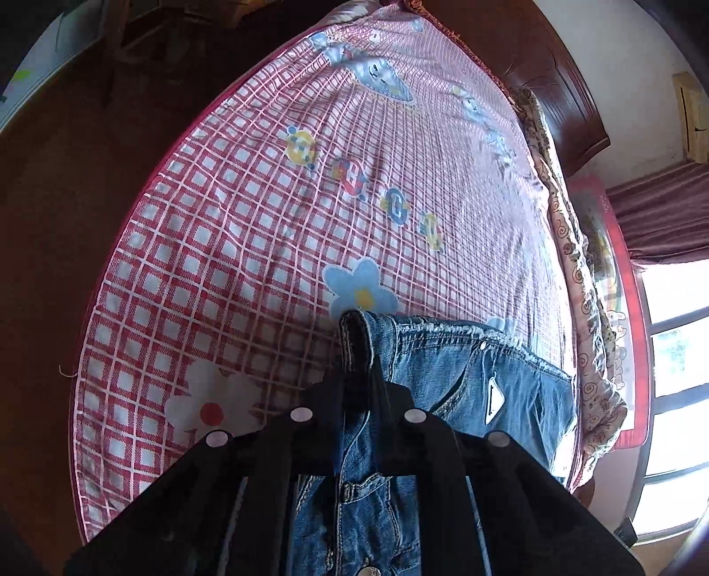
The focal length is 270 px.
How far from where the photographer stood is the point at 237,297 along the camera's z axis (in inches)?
5.08

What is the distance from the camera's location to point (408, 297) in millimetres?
212

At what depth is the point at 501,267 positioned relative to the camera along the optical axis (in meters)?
0.355

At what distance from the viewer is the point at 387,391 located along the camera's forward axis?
92 millimetres

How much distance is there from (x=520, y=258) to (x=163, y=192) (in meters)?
0.507

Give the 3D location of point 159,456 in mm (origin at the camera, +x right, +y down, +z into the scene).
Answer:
(-89, 73, 85)

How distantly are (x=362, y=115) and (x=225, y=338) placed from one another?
0.250 meters

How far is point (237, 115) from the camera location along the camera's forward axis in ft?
0.485

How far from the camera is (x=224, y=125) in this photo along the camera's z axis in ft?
0.459

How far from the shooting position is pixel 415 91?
0.355 metres

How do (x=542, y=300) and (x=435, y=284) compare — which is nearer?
(x=435, y=284)

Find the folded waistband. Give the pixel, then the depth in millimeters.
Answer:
(354, 336), 133 millimeters

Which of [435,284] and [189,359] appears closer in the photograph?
[189,359]

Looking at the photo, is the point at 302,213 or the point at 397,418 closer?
the point at 397,418

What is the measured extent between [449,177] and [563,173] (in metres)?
2.024

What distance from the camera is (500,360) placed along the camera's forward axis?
0.822ft

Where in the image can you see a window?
(673, 332)

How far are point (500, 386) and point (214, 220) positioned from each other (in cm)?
29.4

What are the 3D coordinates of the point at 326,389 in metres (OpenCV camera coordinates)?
(-0.010, 0.033, 0.095)
